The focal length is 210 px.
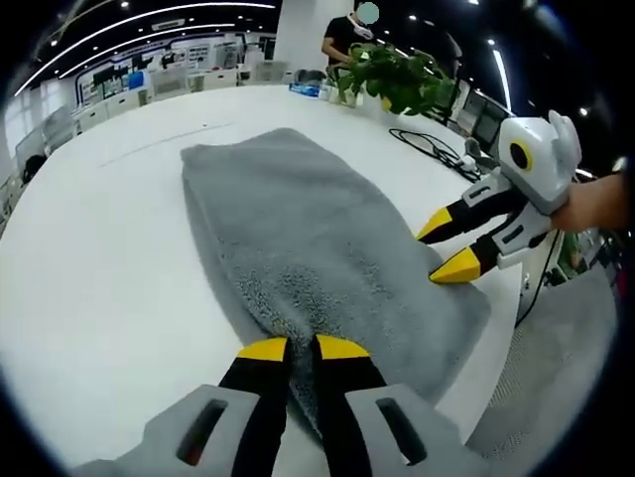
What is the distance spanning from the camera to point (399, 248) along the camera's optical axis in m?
0.179

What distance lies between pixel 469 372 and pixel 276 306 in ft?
0.577

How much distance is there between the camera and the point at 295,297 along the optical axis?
13.0 cm

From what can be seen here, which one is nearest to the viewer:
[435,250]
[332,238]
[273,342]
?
[273,342]

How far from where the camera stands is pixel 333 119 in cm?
47.9

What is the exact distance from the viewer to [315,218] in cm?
18.4

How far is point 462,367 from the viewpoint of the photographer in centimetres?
12.0

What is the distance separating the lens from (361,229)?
0.184m

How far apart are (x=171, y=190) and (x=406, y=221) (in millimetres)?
283

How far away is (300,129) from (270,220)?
293mm

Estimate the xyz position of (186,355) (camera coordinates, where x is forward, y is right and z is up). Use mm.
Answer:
(104, -81, -72)

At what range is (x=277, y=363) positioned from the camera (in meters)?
0.081

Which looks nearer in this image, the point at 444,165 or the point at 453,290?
the point at 453,290

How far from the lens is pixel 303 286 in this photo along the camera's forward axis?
13.5 centimetres

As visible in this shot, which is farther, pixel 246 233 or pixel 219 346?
pixel 246 233

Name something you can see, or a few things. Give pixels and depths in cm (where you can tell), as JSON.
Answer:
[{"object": "towel", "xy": [298, 238], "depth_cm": 16.5}, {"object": "black cable", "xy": [427, 145]}, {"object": "white table", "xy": [89, 277]}, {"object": "plant", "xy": [401, 81], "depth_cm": 43.0}, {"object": "standing person", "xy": [349, 40]}]

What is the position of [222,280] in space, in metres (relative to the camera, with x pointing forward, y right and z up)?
(0.144, -0.066, -0.028)

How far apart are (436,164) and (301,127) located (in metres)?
0.332
